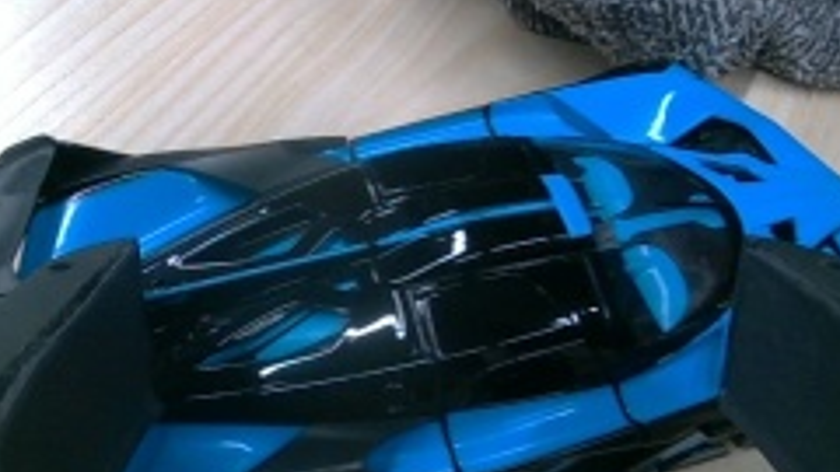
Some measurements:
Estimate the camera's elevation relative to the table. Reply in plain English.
The camera is at 12 centimetres.

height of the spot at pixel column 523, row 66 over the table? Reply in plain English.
Its height is 0 centimetres.

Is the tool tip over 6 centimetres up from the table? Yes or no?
no

